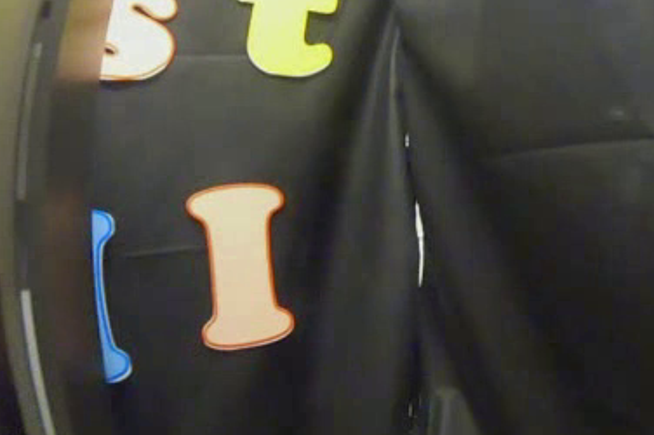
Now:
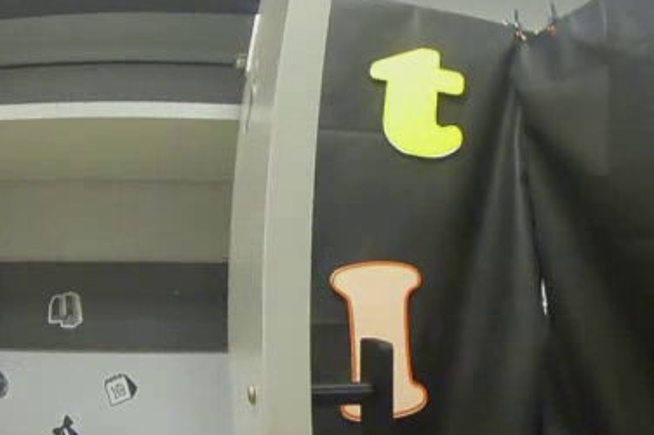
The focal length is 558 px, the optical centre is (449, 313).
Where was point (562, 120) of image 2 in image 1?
[436, 36]
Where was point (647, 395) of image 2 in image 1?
[515, 321]
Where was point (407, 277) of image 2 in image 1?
[269, 199]
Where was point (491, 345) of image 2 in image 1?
[362, 270]
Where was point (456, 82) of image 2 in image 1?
[329, 1]
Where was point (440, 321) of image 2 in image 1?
[308, 243]
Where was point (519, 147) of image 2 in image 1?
[395, 64]
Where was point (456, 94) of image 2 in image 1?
[328, 13]
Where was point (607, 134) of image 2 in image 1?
[478, 48]
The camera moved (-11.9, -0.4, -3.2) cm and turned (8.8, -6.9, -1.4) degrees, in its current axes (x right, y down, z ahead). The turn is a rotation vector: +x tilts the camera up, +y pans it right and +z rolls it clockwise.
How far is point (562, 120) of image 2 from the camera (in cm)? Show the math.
In image 1: (436, 36)
Lens distortion: too large to triangulate
Depth ≈ 102.2 cm
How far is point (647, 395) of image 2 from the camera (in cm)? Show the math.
In image 1: (515, 321)
Lens distortion: too large to triangulate
Depth ≈ 85.2 cm
